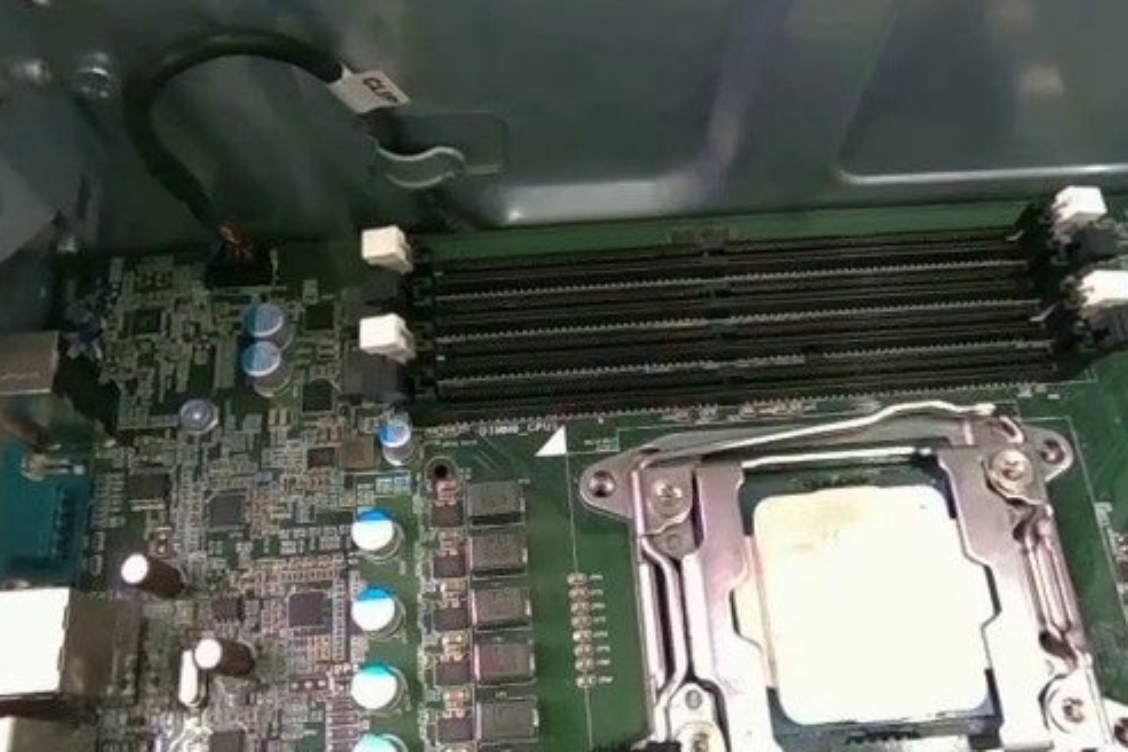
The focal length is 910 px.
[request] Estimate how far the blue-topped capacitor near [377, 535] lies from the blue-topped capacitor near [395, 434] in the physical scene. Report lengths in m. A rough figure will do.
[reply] 0.02 metres
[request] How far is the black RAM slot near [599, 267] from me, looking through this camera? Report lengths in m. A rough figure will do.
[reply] 0.20 metres
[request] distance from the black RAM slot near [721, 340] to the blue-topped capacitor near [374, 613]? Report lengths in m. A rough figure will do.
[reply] 0.09 metres
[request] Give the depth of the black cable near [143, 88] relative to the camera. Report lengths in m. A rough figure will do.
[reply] 0.15 metres
